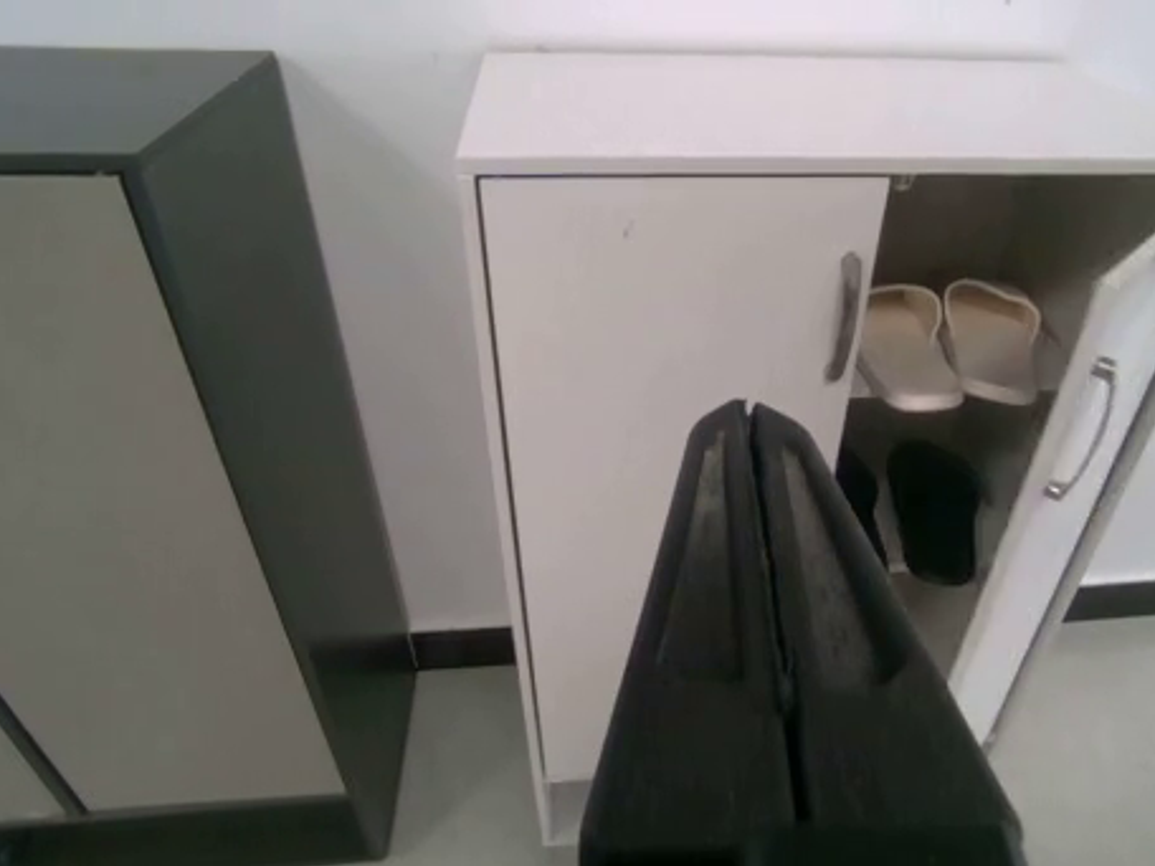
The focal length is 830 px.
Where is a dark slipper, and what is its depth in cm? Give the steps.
Position in the image: (933, 482)
Edges: (897, 512), (976, 512)
Size in pixels = 976 - 897 = 79 px
Physical size: about 8.3 cm
Depth = focal length * physical size / size in pixels = 830 * 8.3 / 79 = 87.2 cm
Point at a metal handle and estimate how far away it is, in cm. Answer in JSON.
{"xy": [849, 262], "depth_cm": 58.1}
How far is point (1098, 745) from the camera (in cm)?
118.1
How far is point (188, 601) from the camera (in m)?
0.683
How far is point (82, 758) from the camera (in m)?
0.780
